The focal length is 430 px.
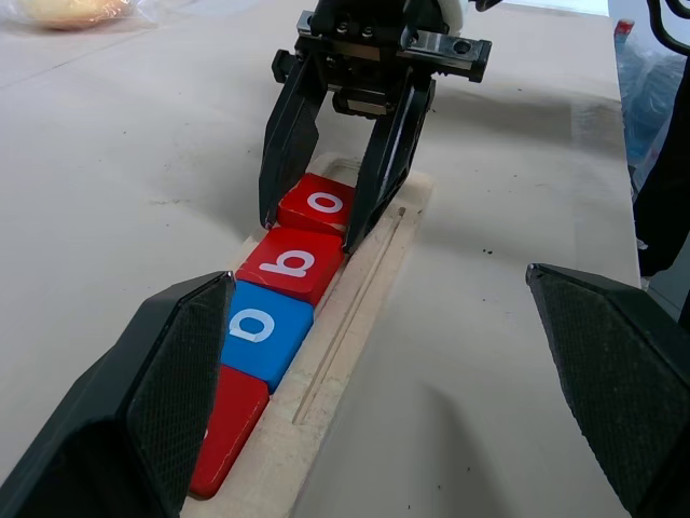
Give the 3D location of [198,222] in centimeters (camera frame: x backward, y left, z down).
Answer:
(-18.7, 6.5, -1.7)

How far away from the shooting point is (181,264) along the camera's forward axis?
0.168 meters

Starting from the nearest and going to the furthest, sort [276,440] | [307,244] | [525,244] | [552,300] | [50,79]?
1. [552,300]
2. [276,440]
3. [307,244]
4. [525,244]
5. [50,79]

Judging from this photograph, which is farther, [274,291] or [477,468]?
[274,291]

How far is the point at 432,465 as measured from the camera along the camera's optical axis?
0.117 m

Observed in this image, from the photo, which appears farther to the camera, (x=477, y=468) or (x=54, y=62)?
(x=54, y=62)

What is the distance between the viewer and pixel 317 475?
114 mm

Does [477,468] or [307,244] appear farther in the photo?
[307,244]

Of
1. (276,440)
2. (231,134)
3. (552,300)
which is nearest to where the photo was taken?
(552,300)

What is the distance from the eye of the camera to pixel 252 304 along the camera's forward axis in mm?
142

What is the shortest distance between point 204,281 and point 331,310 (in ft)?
0.209

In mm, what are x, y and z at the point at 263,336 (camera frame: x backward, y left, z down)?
(-134, 26, 23)

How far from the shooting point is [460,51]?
159 mm

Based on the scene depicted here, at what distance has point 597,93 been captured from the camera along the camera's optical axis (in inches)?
12.40

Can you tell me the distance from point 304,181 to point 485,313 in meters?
0.091

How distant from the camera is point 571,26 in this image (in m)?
0.452

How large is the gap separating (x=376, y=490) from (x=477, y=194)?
147mm

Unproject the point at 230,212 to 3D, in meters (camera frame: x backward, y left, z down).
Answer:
(-0.193, 0.053, -0.022)

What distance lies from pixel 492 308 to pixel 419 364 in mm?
39

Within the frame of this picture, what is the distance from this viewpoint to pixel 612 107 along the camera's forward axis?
0.979 feet

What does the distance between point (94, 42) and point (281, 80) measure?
253 mm

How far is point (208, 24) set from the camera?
0.392 meters

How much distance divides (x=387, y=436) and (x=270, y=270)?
0.068m
